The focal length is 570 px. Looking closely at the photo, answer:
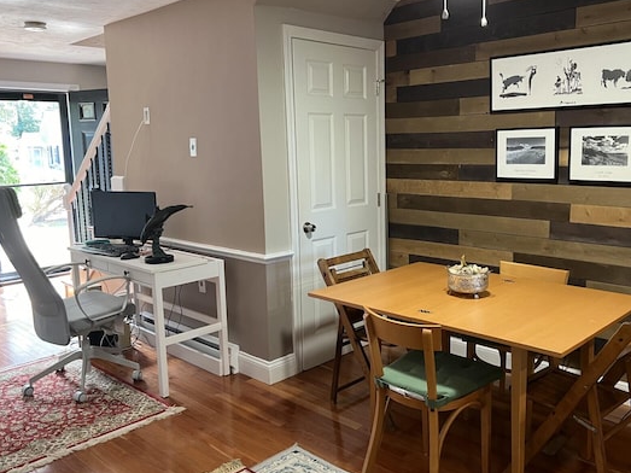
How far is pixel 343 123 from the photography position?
12.4ft

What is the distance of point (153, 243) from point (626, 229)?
8.89 ft

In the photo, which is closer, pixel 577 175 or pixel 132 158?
pixel 577 175

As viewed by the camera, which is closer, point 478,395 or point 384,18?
point 478,395

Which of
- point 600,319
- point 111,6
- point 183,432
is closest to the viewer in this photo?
point 600,319

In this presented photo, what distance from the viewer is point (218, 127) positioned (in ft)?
11.8

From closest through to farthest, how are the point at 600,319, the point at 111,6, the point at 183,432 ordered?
the point at 600,319, the point at 183,432, the point at 111,6

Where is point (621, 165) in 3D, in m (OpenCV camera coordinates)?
(1.59, -0.37, 2.91)

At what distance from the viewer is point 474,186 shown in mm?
3569

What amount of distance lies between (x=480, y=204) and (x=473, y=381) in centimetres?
153

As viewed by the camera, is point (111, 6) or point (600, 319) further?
point (111, 6)

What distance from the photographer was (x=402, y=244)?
13.3ft

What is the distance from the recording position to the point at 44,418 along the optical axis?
3182 mm

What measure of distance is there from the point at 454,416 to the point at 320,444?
0.83 metres

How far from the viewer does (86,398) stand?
337 centimetres

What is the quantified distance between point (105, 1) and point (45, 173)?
3.39 m

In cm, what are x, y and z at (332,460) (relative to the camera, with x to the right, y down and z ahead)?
(8, 103, 267)

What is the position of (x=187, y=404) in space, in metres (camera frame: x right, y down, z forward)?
(-0.72, 0.95, 3.30)

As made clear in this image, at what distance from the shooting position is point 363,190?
157 inches

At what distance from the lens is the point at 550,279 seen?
2.96 m

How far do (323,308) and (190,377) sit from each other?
0.96 metres

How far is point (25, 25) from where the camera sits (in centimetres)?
434

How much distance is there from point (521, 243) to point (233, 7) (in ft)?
7.21
